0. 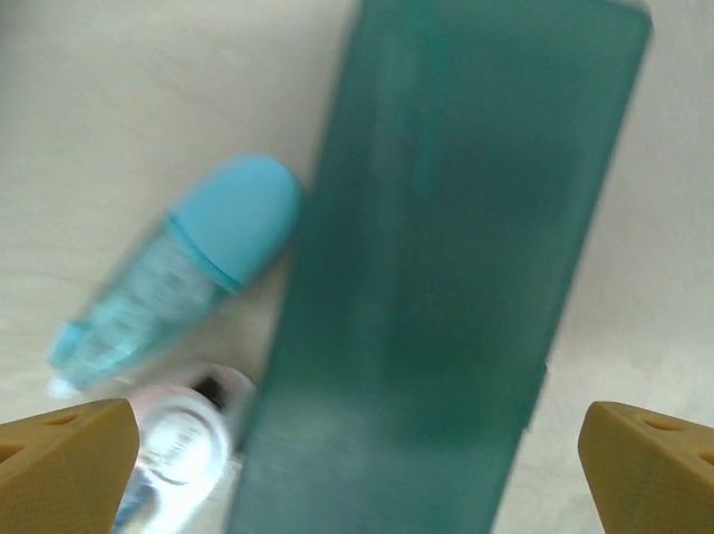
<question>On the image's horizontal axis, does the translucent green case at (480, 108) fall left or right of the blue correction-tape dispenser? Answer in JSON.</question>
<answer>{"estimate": "right"}</answer>
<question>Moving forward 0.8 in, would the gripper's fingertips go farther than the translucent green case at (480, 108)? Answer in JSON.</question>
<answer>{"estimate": false}</answer>
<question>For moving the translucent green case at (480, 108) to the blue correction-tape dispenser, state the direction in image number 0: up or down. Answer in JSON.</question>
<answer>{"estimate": "down"}</answer>
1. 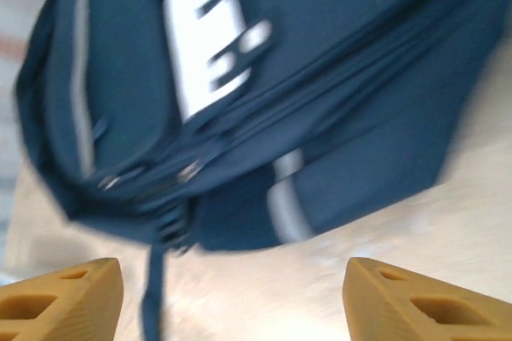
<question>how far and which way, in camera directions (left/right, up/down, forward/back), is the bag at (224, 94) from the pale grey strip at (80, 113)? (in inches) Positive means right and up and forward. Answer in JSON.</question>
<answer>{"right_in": 5.3, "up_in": 0.1, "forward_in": -4.0}</answer>
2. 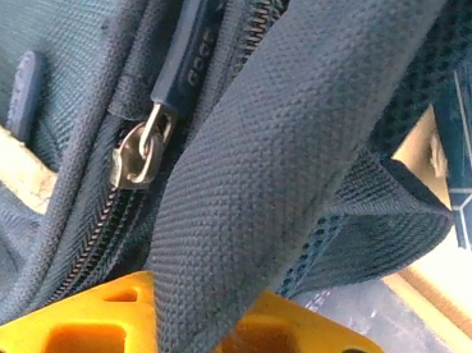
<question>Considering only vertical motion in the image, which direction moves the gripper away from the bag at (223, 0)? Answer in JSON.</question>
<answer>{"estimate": "down"}</answer>
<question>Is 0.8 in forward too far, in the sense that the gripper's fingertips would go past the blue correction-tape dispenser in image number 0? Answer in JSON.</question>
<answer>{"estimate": false}</answer>
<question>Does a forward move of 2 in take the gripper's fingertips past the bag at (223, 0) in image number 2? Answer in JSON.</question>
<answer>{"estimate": true}</answer>
